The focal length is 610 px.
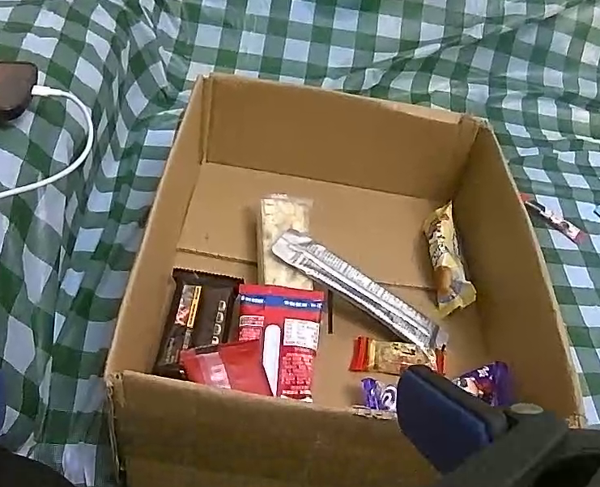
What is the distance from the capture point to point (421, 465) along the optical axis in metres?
0.330

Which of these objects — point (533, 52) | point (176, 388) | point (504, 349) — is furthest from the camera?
point (533, 52)

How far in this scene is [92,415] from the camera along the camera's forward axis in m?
0.407

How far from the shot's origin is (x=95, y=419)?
0.405m

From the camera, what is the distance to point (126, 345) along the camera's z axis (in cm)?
33.0

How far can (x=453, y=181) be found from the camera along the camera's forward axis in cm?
59.9

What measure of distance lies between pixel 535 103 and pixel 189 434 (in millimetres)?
723

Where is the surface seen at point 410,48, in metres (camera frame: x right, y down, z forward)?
(0.156, -0.264, 0.786)

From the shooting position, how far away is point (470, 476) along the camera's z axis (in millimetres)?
79

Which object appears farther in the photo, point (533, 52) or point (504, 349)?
point (533, 52)

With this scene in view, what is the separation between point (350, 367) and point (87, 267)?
9.63 inches

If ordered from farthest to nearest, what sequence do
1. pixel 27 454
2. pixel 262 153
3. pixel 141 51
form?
pixel 141 51 > pixel 262 153 > pixel 27 454

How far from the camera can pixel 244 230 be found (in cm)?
53.6

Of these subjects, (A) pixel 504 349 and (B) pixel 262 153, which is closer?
(A) pixel 504 349

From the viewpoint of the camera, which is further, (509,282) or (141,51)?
(141,51)

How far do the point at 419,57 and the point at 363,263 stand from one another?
0.377 meters

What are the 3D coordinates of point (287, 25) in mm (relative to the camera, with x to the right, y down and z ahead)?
(-12, -296, 784)

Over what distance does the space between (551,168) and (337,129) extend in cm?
34.5

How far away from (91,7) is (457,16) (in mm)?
491

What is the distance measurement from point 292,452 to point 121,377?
4.14 inches

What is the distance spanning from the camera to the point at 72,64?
1.679 feet

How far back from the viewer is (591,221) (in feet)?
2.231

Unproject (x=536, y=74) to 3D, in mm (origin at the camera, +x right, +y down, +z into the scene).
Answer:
(358, -245, 824)
